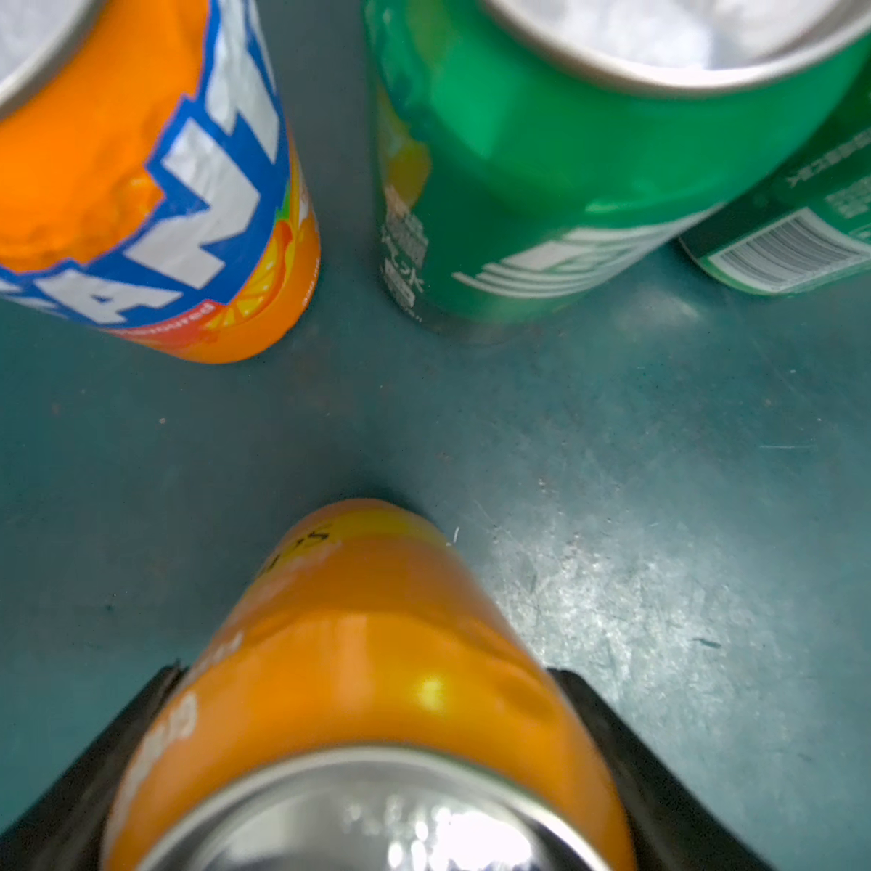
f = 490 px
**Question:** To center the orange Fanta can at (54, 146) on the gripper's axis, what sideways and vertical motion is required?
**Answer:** Left by 34 millimetres, up by 89 millimetres.

